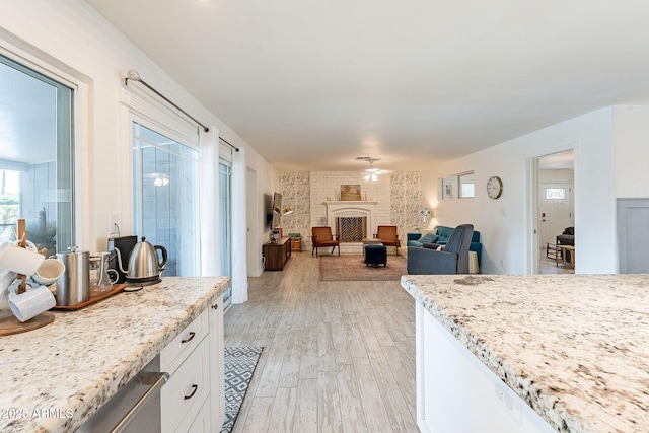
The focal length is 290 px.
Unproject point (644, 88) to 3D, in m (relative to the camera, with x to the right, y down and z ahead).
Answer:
(2.98, -1.19, 2.74)

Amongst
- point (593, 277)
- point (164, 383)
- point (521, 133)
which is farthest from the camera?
point (521, 133)

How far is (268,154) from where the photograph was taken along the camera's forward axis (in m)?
5.86

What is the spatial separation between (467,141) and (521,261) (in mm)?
2102

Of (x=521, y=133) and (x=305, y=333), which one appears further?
(x=521, y=133)

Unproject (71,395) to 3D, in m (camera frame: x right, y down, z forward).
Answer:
(-0.56, 0.39, 0.65)

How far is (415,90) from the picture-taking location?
2684 mm

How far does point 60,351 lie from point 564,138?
5.09 meters

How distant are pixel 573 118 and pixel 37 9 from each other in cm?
495

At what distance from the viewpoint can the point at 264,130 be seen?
402 centimetres

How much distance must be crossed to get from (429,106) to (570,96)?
1338 mm

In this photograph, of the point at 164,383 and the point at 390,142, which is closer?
the point at 164,383

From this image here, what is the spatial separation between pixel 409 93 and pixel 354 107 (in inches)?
23.4

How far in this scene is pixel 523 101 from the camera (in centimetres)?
303

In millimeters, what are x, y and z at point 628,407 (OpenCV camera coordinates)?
(566, 356, 548)

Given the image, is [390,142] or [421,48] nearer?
[421,48]

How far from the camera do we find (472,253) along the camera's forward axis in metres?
5.55

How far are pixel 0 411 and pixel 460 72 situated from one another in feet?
9.54

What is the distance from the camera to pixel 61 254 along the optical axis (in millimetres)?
1169

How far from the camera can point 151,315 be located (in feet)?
3.68

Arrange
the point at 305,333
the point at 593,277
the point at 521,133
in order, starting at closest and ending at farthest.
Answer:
the point at 593,277 < the point at 305,333 < the point at 521,133

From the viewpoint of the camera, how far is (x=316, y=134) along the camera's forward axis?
166 inches

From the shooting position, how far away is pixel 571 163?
23.3ft
